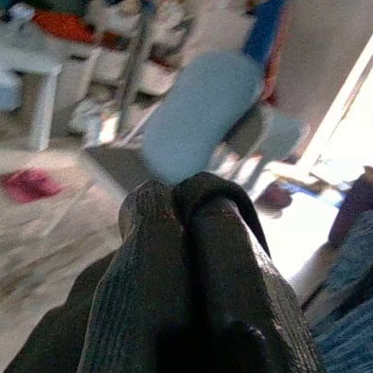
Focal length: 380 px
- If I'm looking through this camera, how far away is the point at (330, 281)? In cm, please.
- 90.0 cm.
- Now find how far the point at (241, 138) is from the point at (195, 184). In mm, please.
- 1123 mm.
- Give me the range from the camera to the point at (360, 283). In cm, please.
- 78.6 cm.
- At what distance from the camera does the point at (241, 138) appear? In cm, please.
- 119.3 cm.
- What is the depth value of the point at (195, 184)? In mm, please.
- 91 mm.
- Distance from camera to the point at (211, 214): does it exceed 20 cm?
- No.
